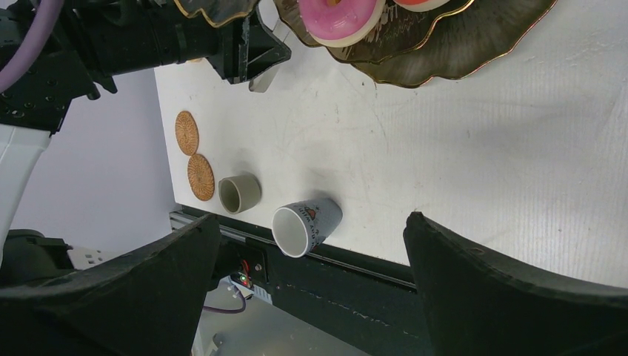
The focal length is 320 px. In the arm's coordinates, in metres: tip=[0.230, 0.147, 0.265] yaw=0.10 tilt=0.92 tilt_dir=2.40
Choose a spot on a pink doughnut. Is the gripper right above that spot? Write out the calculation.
Pink doughnut: at (338, 20)
Going straight down, the gripper lands at: (472, 152)
Offset right in the picture ≈ -0.059 m
Offset up in the picture ≈ 0.110 m
Picture right, in the arm's axes = (cos(yaw), sin(yaw)) = (cos(0.10), sin(0.10)) = (0.995, 0.100)
Picture up, in the arm's axes = (-sin(yaw), cos(yaw)) = (-0.100, 0.995)
Move = offset right · picture right + offset up · picture up = -0.059 · (0.995, 0.100) + 0.110 · (-0.100, 0.995) = (-0.070, 0.104) m
Target = tip + move = (0.230, 0.147) + (-0.070, 0.104) = (0.160, 0.251) m
Length of the move = √((-0.070)² + 0.104²) = 0.125 m
Lined up (within 0.02 m)? 0.125 ≥ 0.02, so no
